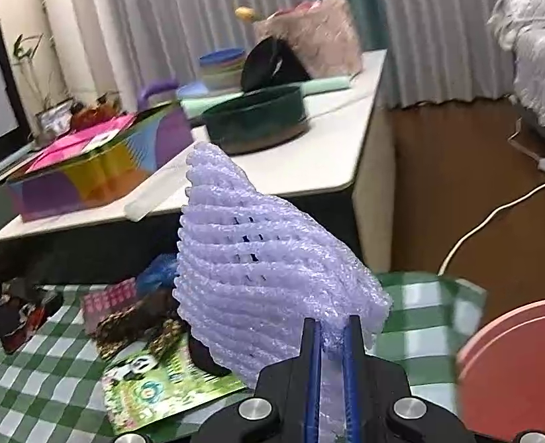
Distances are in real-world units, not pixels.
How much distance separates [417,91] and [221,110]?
5.800 ft

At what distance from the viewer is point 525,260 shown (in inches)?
30.26

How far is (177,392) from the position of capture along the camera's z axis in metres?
0.306

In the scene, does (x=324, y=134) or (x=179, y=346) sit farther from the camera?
(x=324, y=134)

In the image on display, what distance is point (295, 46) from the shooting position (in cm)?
84.2

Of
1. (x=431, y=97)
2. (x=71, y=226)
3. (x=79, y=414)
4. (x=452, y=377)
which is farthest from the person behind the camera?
(x=431, y=97)

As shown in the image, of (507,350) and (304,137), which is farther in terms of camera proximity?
(304,137)

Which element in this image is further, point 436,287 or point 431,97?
point 431,97

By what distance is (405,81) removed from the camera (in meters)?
2.024

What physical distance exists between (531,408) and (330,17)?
823 millimetres

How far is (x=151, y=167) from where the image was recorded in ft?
1.844

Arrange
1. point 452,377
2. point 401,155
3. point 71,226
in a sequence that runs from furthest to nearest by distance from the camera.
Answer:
point 401,155 > point 71,226 > point 452,377

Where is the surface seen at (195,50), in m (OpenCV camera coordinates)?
(-0.472, -0.993, 2.216)

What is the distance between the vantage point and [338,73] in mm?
853

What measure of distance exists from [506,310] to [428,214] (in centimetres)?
44.3

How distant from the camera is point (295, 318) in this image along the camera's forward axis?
13.7 cm

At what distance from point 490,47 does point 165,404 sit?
7.172ft

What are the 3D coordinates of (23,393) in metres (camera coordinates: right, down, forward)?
(-0.288, 0.186, 0.366)

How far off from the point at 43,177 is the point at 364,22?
72.59 inches

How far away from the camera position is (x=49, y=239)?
20.12 inches

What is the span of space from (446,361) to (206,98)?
77.5 cm

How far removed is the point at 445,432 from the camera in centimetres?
6.5

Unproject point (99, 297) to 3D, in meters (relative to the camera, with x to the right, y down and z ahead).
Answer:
(-0.205, 0.086, 0.440)
